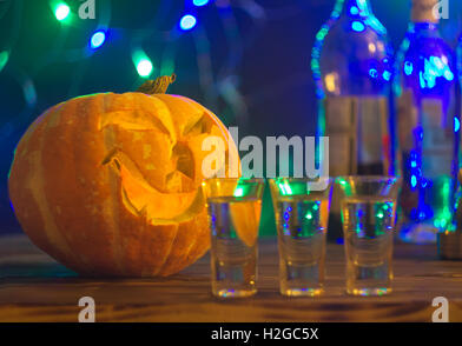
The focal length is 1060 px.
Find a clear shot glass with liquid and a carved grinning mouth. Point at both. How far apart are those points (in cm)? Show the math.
Clear shot glass with liquid: at (369, 232), depth ≈ 88.5 cm
Carved grinning mouth: at (152, 195), depth ≈ 98.5 cm
Offset across the image ≈ 19.3 cm
Depth offset = 98.5 - 88.5 = 10.0 cm
Straight-line distance = sqrt(offset across the image^2 + depth offset^2) = sqrt(19.3^2 + 10.0^2) = 21.7 cm
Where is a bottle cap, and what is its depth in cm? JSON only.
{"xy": [457, 245], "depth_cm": 112.2}
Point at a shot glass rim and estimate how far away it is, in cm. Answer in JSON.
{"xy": [369, 178], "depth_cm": 89.2}
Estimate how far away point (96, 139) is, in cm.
98.0
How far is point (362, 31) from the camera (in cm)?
136.1
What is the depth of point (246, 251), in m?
0.889
